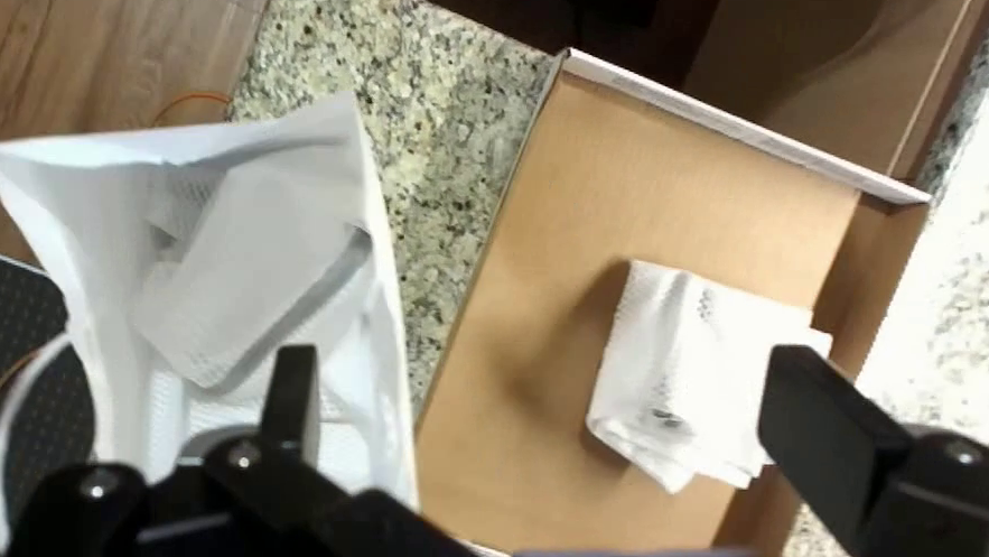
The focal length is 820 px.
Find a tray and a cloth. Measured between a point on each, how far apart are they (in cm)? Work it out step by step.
Tray: at (532, 252), depth ≈ 66.6 cm
Cloth: at (683, 376), depth ≈ 61.3 cm
Offset in the image plane ≈ 14.1 cm
Depth offset = 66.6 - 61.3 = 5.3 cm
Total distance = √(offset in the image plane² + depth offset²) = √(14.1² + 5.3²) = 15.1 cm
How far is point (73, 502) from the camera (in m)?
0.103
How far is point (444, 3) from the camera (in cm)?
145.5
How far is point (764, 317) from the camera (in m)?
0.642
